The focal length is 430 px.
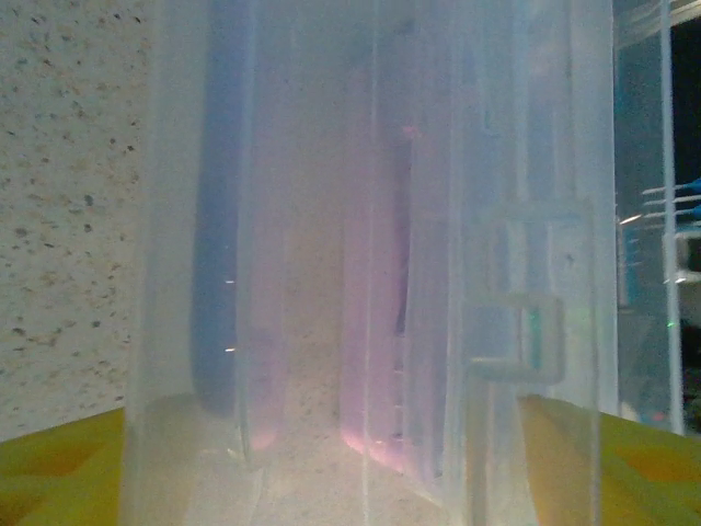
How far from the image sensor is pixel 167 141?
0.649 feet

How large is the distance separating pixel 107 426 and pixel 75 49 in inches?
6.70

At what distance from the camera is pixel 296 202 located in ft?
0.803

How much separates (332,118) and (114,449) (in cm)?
22.8

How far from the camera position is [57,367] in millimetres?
167

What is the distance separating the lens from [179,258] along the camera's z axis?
0.657 ft

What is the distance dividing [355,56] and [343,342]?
17.9 cm

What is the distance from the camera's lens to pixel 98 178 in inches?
7.02

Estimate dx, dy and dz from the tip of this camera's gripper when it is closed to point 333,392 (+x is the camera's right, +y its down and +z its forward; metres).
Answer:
(-0.011, 0.044, 0.164)

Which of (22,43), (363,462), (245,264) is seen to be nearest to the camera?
(22,43)

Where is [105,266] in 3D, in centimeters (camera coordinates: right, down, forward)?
(-10.4, 0.2, 17.9)

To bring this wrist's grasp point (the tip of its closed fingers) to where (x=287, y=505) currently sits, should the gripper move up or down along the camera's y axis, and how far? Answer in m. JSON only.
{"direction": "down", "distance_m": 0.100}

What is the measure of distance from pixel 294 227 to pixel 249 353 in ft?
0.241

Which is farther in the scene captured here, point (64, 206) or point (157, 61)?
point (157, 61)

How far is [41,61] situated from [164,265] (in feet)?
0.307

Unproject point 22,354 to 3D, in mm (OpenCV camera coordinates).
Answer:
(-124, 35, 160)

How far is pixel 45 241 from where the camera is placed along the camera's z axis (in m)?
0.166

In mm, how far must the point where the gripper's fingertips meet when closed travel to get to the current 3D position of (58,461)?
55

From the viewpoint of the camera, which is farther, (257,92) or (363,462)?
(363,462)

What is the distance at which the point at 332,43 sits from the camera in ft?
0.862

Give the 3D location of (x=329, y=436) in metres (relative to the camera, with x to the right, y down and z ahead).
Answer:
(-0.013, 0.104, 0.254)

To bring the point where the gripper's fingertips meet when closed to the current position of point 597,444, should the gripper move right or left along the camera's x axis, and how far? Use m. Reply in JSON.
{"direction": "right", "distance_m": 0.039}

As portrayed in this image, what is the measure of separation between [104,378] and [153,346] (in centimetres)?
2.3

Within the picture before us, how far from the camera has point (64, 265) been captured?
0.170 metres

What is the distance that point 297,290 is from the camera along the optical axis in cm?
24.4

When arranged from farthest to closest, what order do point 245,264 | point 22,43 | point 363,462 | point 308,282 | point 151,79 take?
point 363,462, point 308,282, point 245,264, point 151,79, point 22,43

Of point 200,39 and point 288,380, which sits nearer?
point 200,39
